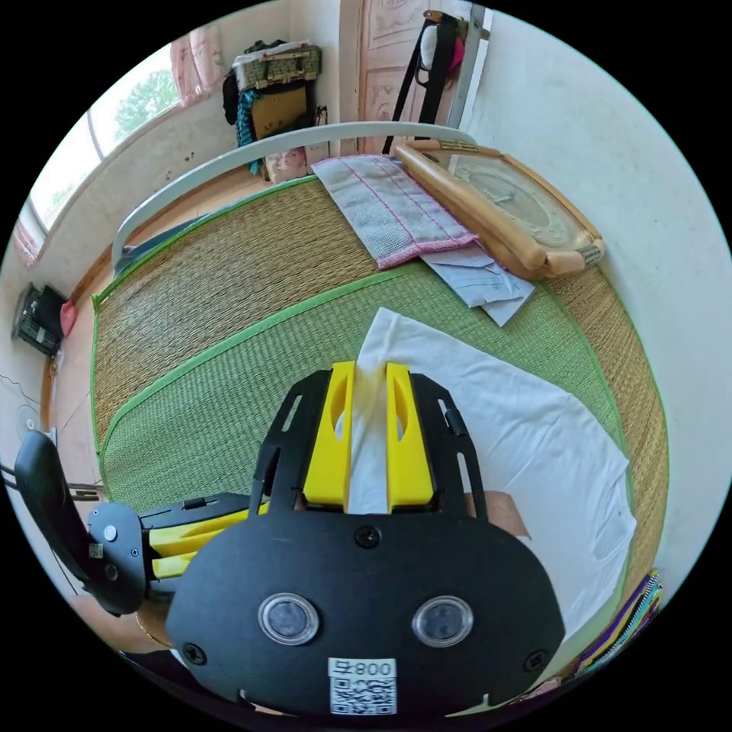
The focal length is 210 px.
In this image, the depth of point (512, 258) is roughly 244 millimetres.
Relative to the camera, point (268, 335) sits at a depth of 243 millimetres.
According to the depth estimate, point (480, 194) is 247 millimetres from the camera.
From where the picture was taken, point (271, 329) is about 245 millimetres away.
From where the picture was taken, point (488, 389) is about 225 millimetres away.
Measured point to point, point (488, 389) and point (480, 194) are 308 millimetres apart.
